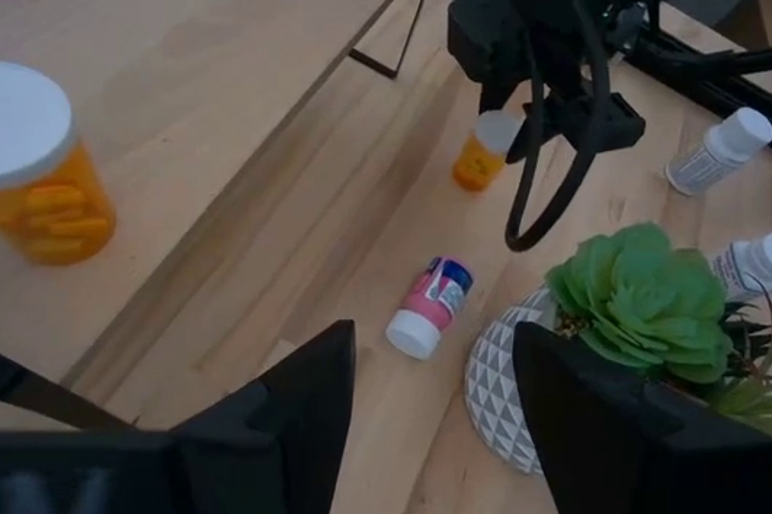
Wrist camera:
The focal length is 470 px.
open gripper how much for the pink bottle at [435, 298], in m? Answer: About 0.037 m.
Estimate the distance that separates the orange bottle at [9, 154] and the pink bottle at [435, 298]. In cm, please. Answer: About 26.1 cm.
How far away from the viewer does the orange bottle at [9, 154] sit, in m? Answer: About 0.134 m.
